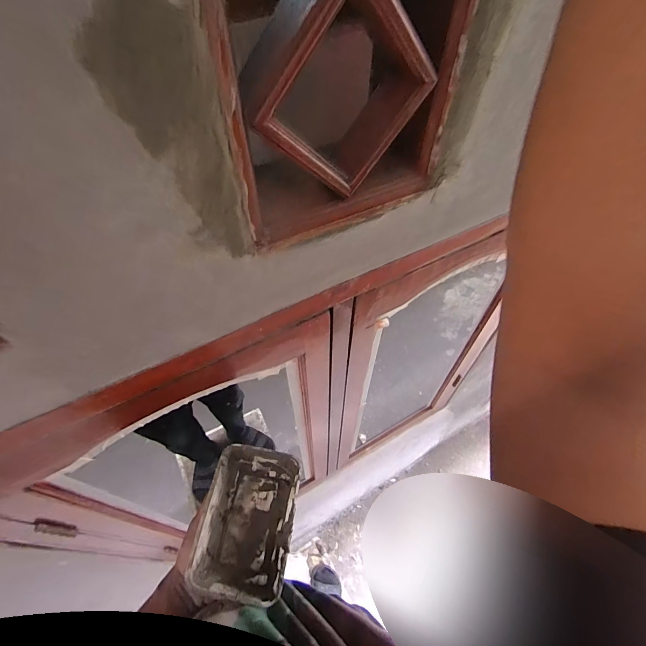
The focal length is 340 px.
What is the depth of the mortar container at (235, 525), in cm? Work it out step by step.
Edge pixels: (260, 447), (229, 603)
Real span ≈ 21.8 cm
Span in pixels = √((260 - 229)² + (603 - 447)²) = 159 px
Depth = focal length × real span / span in pixels = 340 × 21.8 / 159 = 46.6 cm
